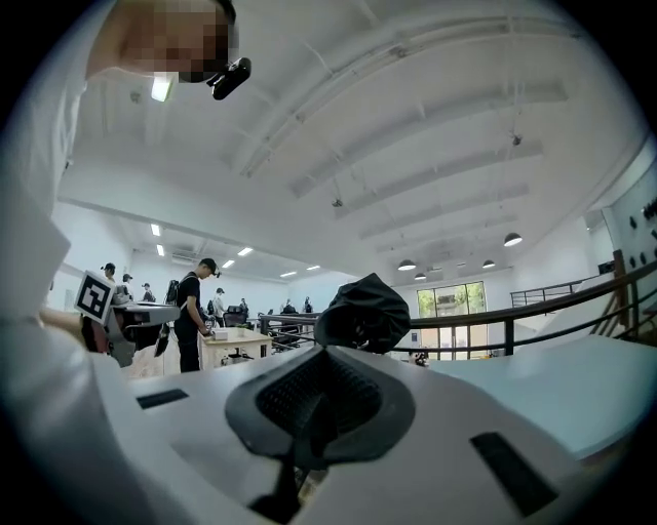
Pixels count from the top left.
Query: What's the camera's distance to the surface at [303, 149]? Roughly is fine.
Result: approx. 7 ft
Query: How far is the surface at [453, 307] away from the surface at [298, 172]? Roughly is fine.
Result: approx. 27 ft
Query: Check whether the distance from the camera to the surface at [330, 266] exceeds 19 ft.
Result: no
Query: Guess how far the surface at [346, 126] is from the lens. Roughly is fine.
Result: approx. 6 ft
Query: What depth does the camera see the surface at [298, 172] at? Roughly is fine.
Result: approx. 9 ft
